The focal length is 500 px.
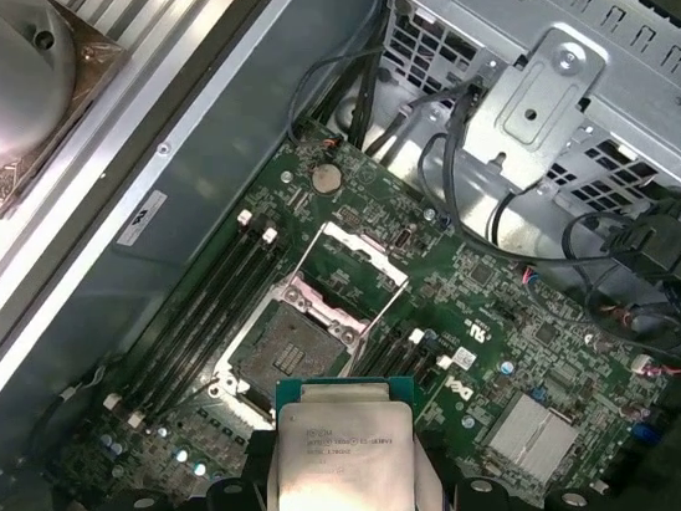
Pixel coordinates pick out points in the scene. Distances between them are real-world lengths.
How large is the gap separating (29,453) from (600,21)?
0.398 metres

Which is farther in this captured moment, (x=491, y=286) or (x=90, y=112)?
(x=90, y=112)

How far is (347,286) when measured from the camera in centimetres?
33.4

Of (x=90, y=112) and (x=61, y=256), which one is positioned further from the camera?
(x=90, y=112)

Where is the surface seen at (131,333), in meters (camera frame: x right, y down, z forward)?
(-0.140, 0.052, 0.322)

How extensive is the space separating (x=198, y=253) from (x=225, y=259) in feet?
0.062

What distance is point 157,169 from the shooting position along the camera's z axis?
0.188 metres

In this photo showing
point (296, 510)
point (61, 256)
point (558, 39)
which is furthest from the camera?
point (558, 39)

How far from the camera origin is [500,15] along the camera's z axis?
0.875 feet

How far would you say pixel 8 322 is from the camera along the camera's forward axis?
0.591 ft

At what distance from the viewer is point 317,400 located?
0.524 feet

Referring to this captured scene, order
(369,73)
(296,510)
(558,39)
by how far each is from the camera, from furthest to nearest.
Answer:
1. (369,73)
2. (558,39)
3. (296,510)

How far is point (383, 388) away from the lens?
167mm

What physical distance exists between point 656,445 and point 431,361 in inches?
5.79

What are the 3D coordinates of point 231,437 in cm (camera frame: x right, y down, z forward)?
(-7.2, 12.1, 32.3)

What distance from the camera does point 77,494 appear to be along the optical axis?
0.306 metres

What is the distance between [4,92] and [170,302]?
0.170 metres

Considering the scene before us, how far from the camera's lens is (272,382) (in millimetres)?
324

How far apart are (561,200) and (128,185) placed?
11.67 inches

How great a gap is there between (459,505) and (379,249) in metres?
0.189

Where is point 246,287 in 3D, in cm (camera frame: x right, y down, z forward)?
(-6.3, 2.2, 33.1)

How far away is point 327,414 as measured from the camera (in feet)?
0.509

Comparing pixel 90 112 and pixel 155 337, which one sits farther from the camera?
pixel 90 112
